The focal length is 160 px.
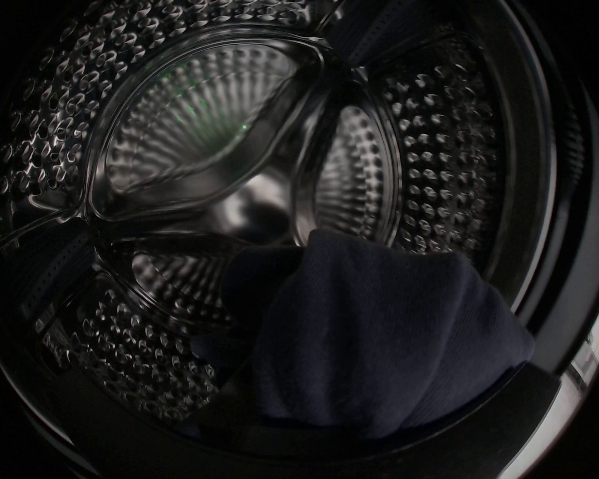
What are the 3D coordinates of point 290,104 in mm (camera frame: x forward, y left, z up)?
(154, 10, 157)

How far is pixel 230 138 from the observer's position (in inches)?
5.71

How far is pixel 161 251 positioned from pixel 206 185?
10.5 cm

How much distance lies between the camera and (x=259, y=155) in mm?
158

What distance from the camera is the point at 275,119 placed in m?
0.154

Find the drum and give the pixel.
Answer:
(188,124)

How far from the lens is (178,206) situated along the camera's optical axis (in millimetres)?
155

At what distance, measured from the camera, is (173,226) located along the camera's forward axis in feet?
0.533

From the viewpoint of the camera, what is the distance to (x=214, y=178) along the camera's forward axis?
0.500 feet

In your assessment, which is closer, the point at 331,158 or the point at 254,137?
the point at 254,137

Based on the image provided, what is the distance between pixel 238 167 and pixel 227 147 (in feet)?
0.080

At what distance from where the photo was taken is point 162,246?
0.164 metres

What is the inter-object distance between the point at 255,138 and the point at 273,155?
1.04 inches

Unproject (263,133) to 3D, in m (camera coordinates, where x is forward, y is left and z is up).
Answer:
(0.154, 0.038, 0.114)

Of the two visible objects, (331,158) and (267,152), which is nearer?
(267,152)

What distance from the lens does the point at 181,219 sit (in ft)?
0.531
